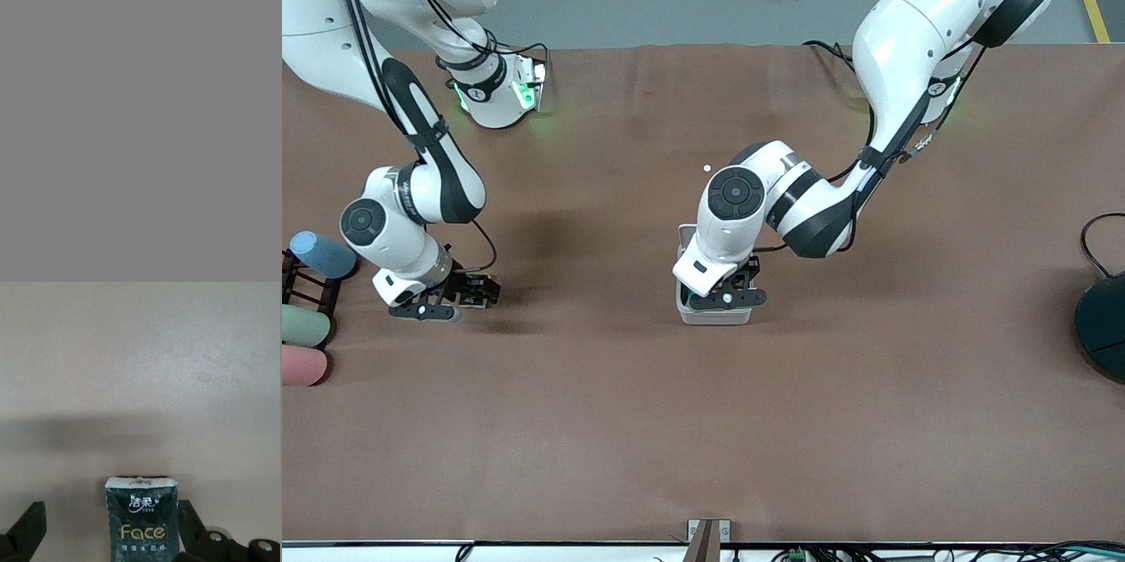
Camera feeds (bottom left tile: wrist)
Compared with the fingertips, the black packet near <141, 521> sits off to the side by 2.1 cm right.
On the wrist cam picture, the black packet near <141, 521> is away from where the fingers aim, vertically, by 1.0 cm down.
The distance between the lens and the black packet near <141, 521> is 16.0 cm.
